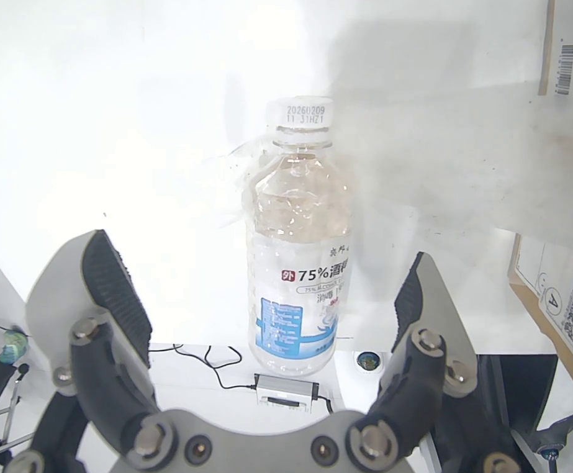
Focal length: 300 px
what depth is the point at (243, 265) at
The point at (243, 265) has a depth from the camera of 24.4 cm.
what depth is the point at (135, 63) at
The point at (135, 63) has a depth from the camera of 17.5 cm.
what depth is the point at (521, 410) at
The point at (521, 410) has a depth from the camera of 70.2 cm.
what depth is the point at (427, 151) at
The point at (427, 151) has a depth from the camera of 18.0 cm.
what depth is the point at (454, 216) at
The point at (454, 216) has a depth from the camera of 19.9 cm.
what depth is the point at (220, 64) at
The point at (220, 64) has a depth from the camera of 17.0 cm.
